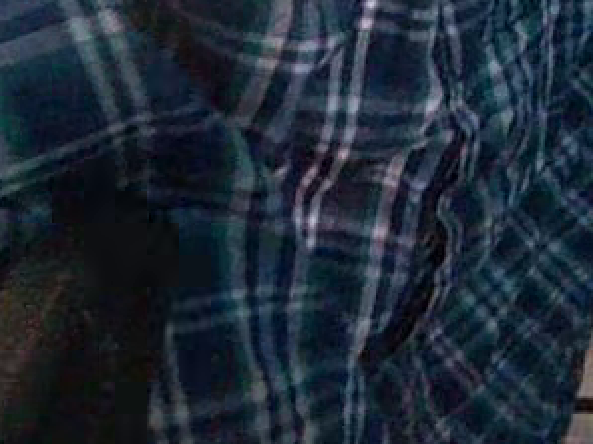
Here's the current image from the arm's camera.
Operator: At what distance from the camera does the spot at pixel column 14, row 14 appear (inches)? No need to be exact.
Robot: It's 3 inches away.
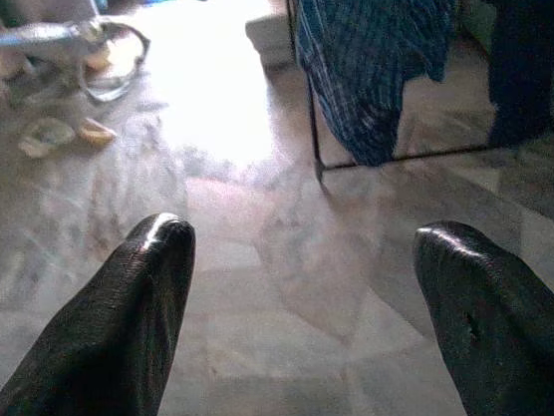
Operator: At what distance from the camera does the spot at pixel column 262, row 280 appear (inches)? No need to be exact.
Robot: It's 32 inches away.
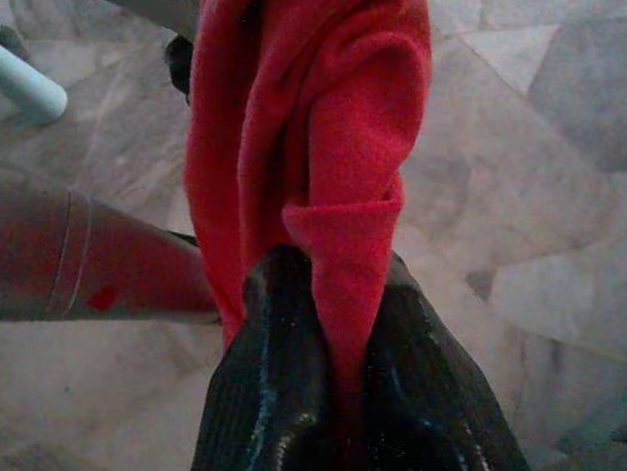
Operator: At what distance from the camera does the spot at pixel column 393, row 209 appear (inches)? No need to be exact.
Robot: It's 3 inches away.
